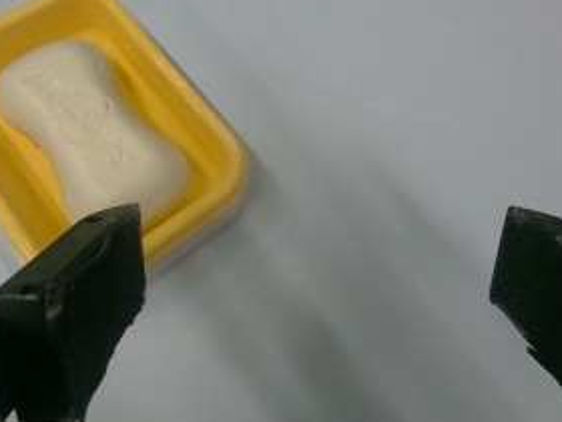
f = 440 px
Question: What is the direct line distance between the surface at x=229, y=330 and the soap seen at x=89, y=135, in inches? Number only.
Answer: 3.9

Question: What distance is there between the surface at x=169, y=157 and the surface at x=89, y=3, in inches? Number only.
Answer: 3.6

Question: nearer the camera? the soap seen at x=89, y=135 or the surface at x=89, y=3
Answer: soap seen at x=89, y=135

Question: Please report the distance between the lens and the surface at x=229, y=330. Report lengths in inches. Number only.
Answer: 7.5

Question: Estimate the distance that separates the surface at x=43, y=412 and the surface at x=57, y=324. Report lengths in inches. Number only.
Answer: 0.6

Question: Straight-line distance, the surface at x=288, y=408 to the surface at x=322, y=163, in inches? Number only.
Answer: 4.5

